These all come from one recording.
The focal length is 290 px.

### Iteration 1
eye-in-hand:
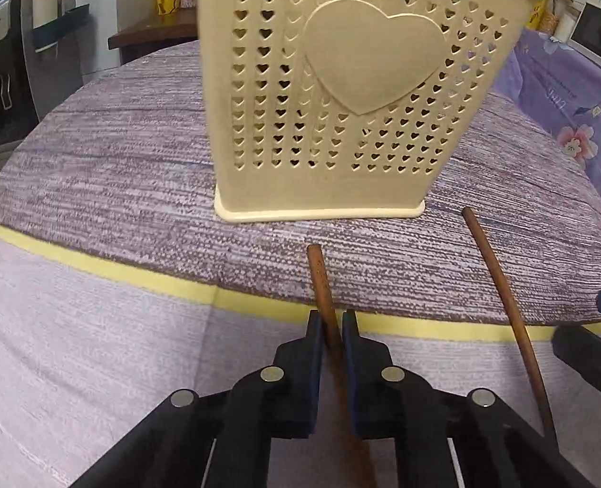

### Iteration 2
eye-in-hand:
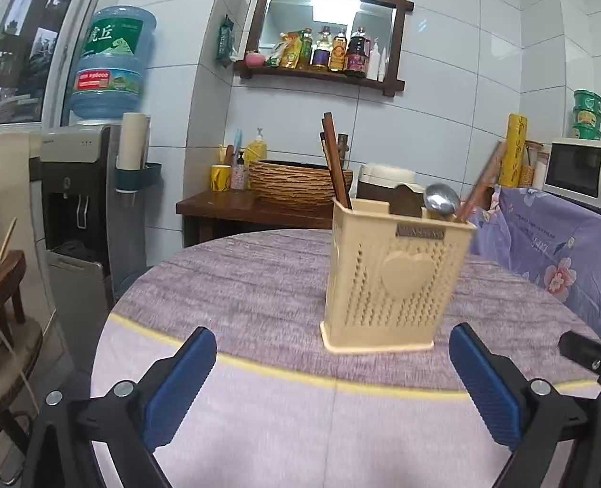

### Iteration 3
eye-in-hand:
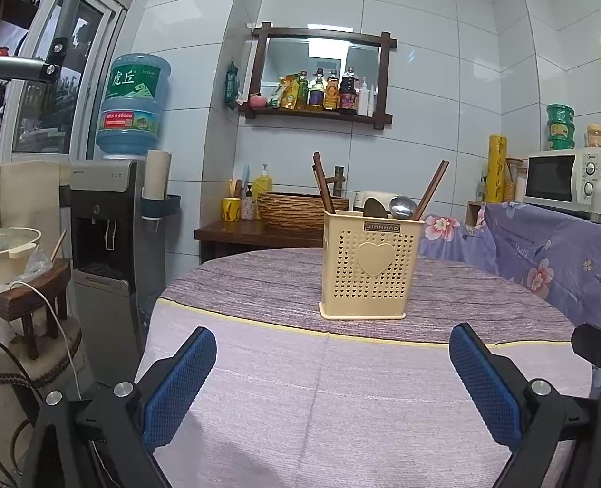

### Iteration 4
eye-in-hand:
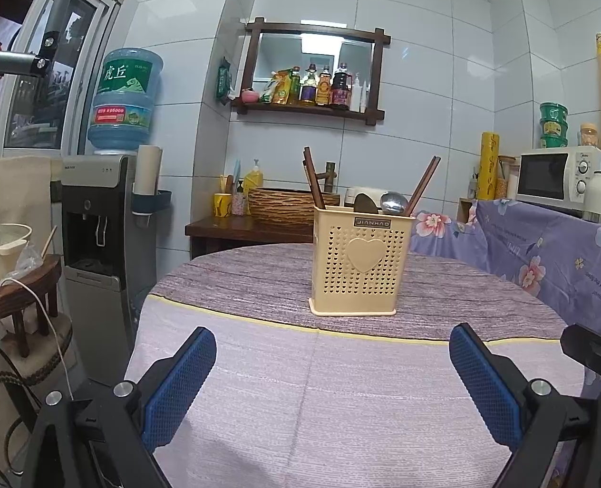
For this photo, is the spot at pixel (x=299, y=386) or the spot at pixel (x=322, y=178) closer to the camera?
spot at pixel (x=299, y=386)
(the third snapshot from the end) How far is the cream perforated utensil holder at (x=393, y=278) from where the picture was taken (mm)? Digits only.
268
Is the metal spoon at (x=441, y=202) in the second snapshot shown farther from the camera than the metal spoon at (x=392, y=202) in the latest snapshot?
No.
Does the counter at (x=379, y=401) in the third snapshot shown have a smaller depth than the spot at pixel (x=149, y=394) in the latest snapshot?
No.
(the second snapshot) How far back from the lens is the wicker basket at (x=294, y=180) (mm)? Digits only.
902
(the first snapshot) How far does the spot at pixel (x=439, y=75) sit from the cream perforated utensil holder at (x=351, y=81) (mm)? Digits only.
39
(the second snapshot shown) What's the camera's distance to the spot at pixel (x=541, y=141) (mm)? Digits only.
964
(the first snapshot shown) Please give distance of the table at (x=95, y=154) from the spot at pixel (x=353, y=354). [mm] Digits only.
242
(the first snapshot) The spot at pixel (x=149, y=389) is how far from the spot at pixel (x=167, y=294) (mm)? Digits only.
47
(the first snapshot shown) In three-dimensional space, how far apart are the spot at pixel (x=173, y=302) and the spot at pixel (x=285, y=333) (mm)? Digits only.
56
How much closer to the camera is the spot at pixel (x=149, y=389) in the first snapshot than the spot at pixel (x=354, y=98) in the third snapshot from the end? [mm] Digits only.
1096
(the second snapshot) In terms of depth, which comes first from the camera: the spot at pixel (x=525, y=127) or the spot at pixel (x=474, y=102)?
spot at pixel (x=525, y=127)
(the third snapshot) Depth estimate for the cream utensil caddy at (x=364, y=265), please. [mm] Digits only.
403
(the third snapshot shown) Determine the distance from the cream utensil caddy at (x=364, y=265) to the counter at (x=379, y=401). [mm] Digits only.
201
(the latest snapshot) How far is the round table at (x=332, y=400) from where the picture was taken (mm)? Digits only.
241
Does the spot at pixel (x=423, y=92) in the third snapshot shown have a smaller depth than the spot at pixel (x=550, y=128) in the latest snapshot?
No.
